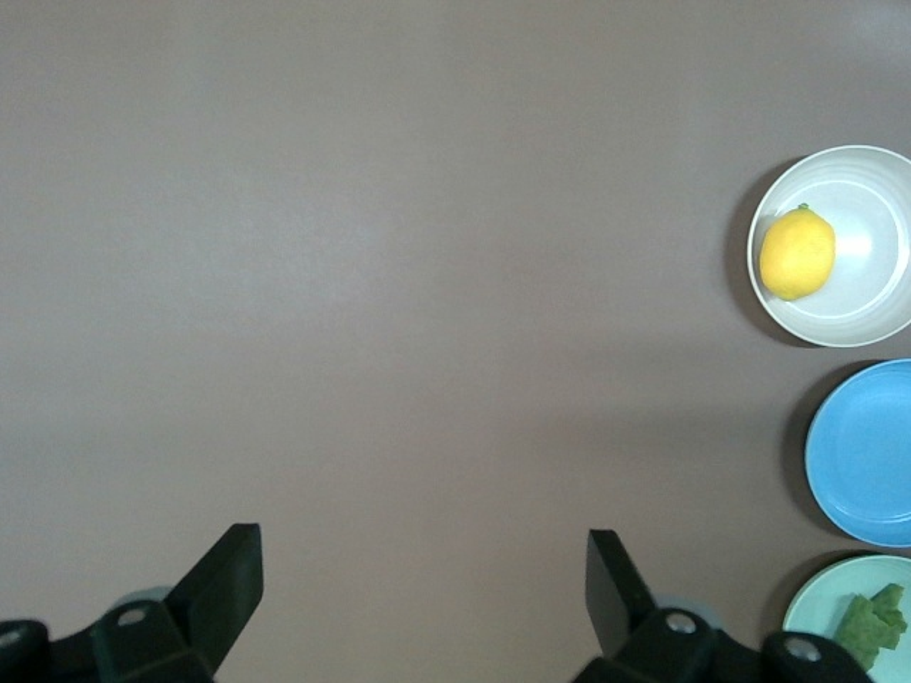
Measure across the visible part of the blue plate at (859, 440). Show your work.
Real size ≈ 17.5 cm
Edge pixels: (858, 373), (858, 537)
Apparent size = 537 − 373 = 164 px
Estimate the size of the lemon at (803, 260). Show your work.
Real size ≈ 7.0 cm
Edge pixels: (767, 231), (826, 279)
Apparent size = √((826 − 767)² + (279 − 231)²) = 76 px
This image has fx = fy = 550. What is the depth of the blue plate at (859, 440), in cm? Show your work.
Depth = focal length × real size / apparent size = 550 × 17.5 / 164 = 58.7 cm
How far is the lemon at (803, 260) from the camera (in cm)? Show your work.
Depth = focal length × real size / apparent size = 550 × 7.0 / 76 = 50.7 cm
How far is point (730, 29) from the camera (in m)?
0.549
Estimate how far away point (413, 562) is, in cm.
60.6
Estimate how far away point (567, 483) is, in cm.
59.5
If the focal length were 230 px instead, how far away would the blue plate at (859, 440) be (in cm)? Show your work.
Depth = focal length × real size / apparent size = 230 × 17.5 / 164 = 24.5 cm
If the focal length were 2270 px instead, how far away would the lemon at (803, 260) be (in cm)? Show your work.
Depth = focal length × real size / apparent size = 2270 × 7.0 / 76 = 209.1 cm
